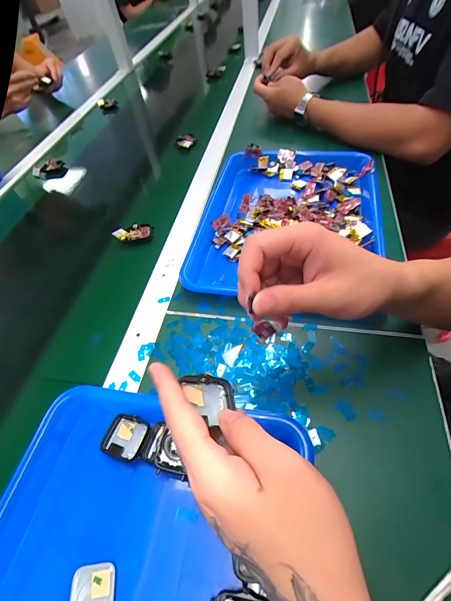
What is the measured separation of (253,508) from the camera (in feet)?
0.474

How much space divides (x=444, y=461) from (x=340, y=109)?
1.879ft

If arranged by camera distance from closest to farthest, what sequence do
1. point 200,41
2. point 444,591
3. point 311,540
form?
point 311,540 → point 444,591 → point 200,41

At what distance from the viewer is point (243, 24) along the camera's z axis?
1.019 m

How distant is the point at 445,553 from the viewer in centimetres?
23.0

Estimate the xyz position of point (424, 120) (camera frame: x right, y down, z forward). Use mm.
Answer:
(306, -278, 475)

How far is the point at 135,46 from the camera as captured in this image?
66.01 inches

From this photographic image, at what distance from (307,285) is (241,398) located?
5.90 inches

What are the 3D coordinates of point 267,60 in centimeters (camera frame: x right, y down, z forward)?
(9.3, -52.6, 67.4)

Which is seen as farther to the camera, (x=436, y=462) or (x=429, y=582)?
(x=436, y=462)

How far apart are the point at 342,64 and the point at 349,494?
0.845 metres

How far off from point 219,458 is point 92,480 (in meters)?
0.181

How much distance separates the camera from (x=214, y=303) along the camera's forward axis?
1.298 ft

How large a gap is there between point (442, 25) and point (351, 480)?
2.167ft

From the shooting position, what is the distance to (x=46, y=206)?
3.882 feet

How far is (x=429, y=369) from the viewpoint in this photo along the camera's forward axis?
0.314 meters

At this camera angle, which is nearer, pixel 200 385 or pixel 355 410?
pixel 200 385

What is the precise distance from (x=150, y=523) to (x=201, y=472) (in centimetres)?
14.7

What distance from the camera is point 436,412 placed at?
28.5 cm

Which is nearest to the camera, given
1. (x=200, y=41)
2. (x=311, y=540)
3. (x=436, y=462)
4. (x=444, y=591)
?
(x=311, y=540)

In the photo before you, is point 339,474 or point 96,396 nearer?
point 339,474

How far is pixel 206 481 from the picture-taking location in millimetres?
155

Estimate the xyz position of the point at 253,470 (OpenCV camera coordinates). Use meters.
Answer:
(0.015, 0.088, 0.159)
